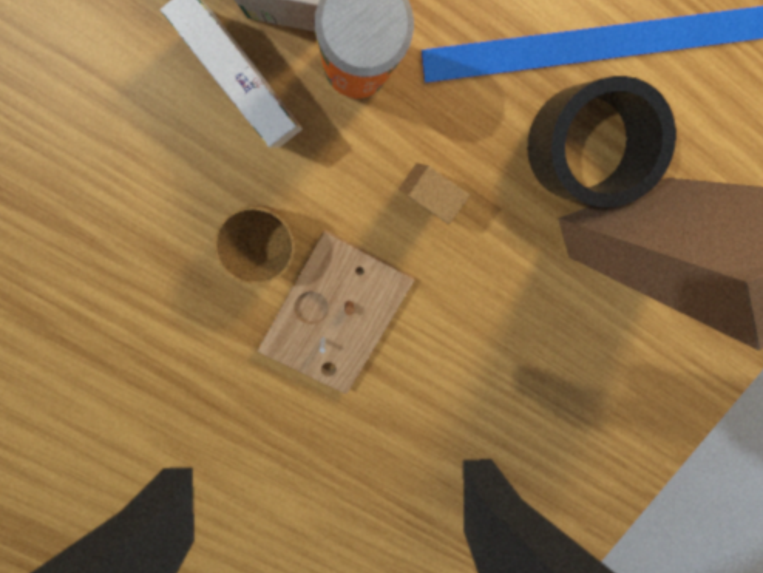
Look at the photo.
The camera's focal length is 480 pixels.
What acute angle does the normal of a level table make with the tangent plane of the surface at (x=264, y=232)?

Approx. 90 deg

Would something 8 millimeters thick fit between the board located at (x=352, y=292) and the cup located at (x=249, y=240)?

Yes

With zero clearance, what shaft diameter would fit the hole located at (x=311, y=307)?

Approx. 29 millimeters

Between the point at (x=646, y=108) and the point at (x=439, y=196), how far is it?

Approx. 176 millimeters

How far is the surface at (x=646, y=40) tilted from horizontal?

Approx. 0 deg

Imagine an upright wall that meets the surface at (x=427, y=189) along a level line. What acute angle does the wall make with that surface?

Approx. 89 deg

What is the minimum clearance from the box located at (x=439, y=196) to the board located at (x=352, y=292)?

Approx. 57 millimeters

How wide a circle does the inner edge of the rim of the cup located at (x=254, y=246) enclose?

Approx. 55 millimeters

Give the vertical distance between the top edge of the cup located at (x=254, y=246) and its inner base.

Approx. 47 millimeters

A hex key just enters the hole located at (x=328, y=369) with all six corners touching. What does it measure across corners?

Approx. 14 millimeters

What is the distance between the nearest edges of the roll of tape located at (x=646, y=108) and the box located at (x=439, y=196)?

Approx. 69 millimeters

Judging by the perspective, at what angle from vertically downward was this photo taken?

Approx. 17 deg

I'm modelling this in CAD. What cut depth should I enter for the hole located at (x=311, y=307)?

Approx. 8 millimeters

